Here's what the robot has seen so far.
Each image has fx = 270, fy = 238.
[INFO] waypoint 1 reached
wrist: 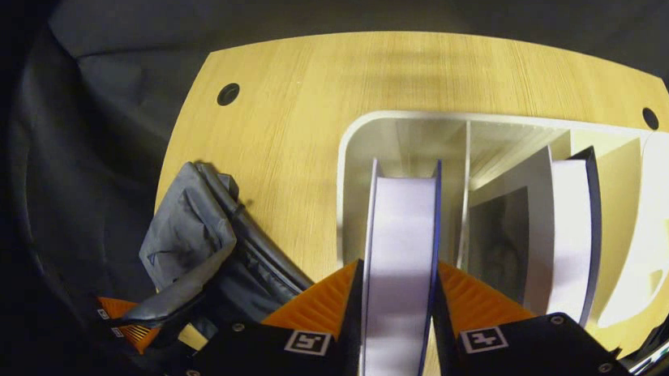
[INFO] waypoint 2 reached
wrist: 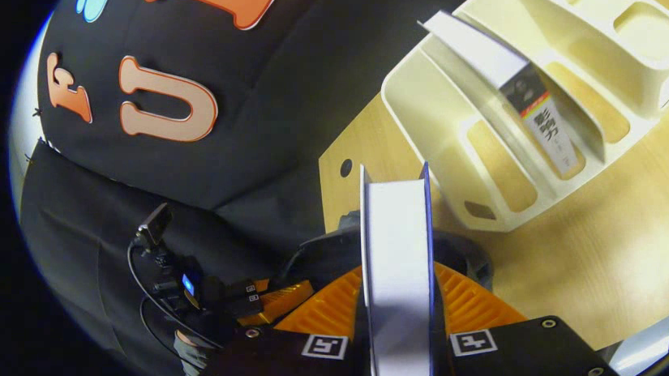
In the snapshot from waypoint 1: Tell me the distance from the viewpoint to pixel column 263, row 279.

Approx. 336 mm.

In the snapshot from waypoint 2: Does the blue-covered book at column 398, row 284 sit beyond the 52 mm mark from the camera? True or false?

True.

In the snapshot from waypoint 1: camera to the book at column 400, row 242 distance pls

Approx. 126 mm.

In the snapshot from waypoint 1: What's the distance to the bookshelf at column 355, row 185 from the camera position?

Approx. 187 mm.

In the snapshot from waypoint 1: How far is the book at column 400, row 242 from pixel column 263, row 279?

Approx. 276 mm.

